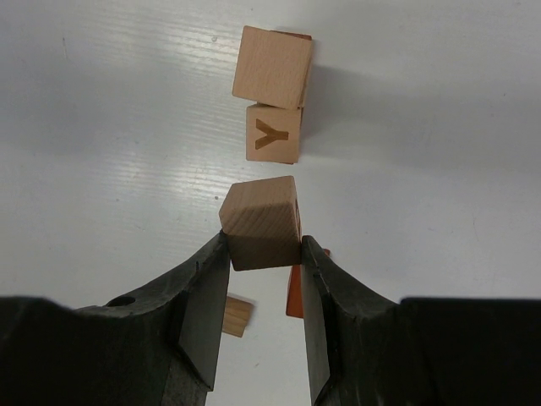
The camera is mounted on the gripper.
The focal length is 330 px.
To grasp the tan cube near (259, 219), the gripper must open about 3.1 cm.
